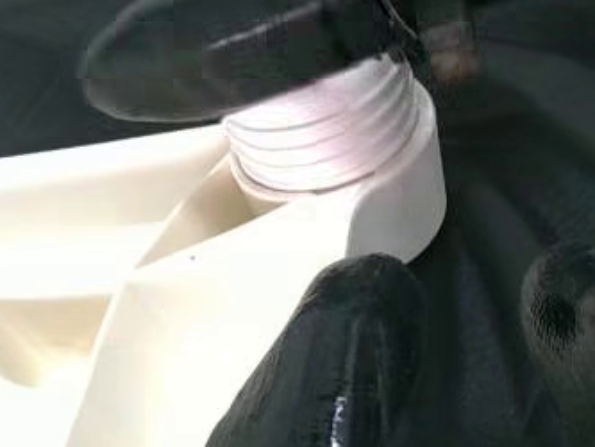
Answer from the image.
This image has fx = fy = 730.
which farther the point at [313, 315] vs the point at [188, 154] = The point at [188, 154].
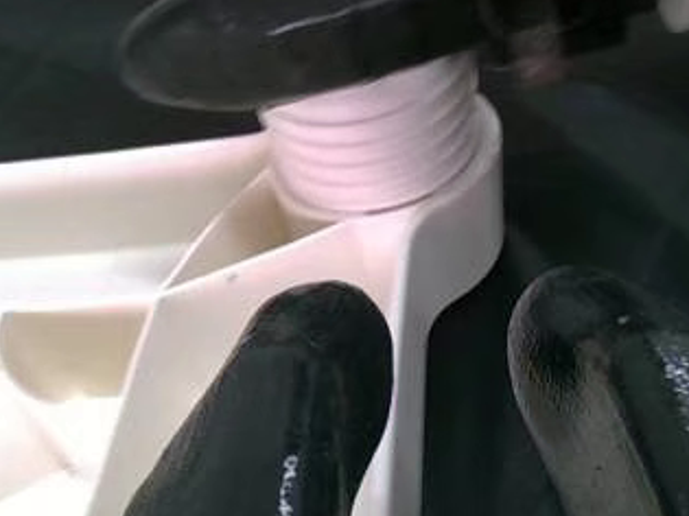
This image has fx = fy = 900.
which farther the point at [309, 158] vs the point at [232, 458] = The point at [309, 158].
